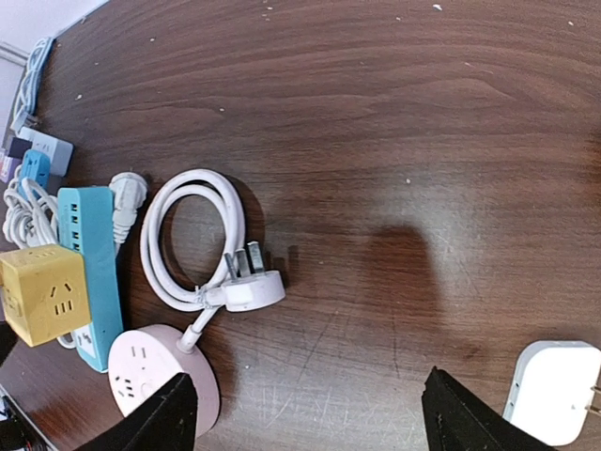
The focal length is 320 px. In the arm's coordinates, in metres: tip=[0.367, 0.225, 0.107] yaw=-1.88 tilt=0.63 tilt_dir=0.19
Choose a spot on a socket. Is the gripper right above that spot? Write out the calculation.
Socket: pixel (554, 389)
Going straight down, the gripper lands at: (363, 333)
Offset right in the picture ≈ 0.117 m
Offset up in the picture ≈ -0.037 m
Picture right, in the arm's axes = (cos(yaw), sin(yaw)) = (cos(-1.88), sin(-1.88)) = (-0.304, -0.953)
Picture up, in the arm's axes = (-sin(yaw), cos(yaw)) = (0.953, -0.304)
Move = offset right × picture right + offset up × picture up = 0.117 × (-0.304, -0.953) + (-0.037) × (0.953, -0.304) = (-0.071, -0.100) m
New position = tip + move = (0.367, 0.225) + (-0.071, -0.100) = (0.296, 0.125) m
Length of the move = √((-0.071)² + (-0.100)²) = 0.123 m
Lined up (within 0.02 m)? 0.123 ≥ 0.02, so no
